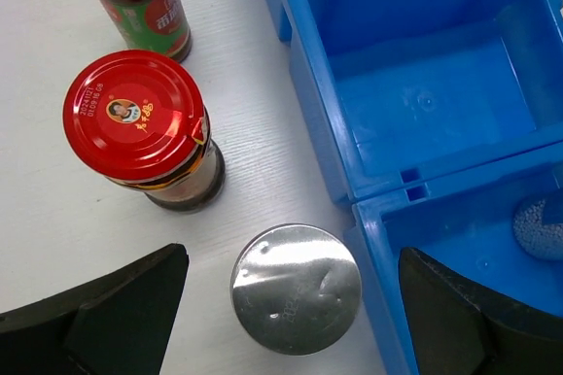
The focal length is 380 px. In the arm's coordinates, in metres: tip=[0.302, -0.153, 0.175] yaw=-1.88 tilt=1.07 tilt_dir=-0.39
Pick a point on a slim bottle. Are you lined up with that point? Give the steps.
Slim bottle: pixel (141, 3)
Spot straight below the gripper: (286, 256)
Offset right in the picture ≈ -0.091 m
Offset up in the picture ≈ 0.166 m
Picture right, in the arm's axes = (cos(yaw), sin(yaw)) = (cos(-1.88), sin(-1.88)) = (-0.304, -0.953)
Picture up, in the arm's axes = (-sin(yaw), cos(yaw)) = (0.953, -0.304)
Move = offset right * picture right + offset up * picture up = -0.091 * (-0.304, -0.953) + 0.166 * (0.953, -0.304) = (0.186, 0.036) m
New position = tip + move = (0.302, -0.153) + (0.186, 0.036) = (0.488, -0.117) m
Distance to move = sqrt(0.186^2 + 0.036^2) = 0.189 m
Lined up (within 0.02 m)? 0.189 >= 0.02, so no
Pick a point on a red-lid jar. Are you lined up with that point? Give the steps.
Red-lid jar: pixel (134, 115)
Spot straight below the gripper: (286, 256)
Offset right in the picture ≈ -0.072 m
Offset up in the picture ≈ 0.066 m
Picture right, in the arm's axes = (cos(yaw), sin(yaw)) = (cos(-1.88), sin(-1.88)) = (-0.304, -0.953)
Picture up, in the arm's axes = (-sin(yaw), cos(yaw)) = (0.953, -0.304)
Move = offset right * picture right + offset up * picture up = -0.072 * (-0.304, -0.953) + 0.066 * (0.953, -0.304) = (0.085, 0.049) m
New position = tip + move = (0.302, -0.153) + (0.085, 0.049) = (0.387, -0.104) m
Distance to move = sqrt(0.085^2 + 0.049^2) = 0.098 m
Lined up (within 0.02 m)? 0.098 >= 0.02, so no
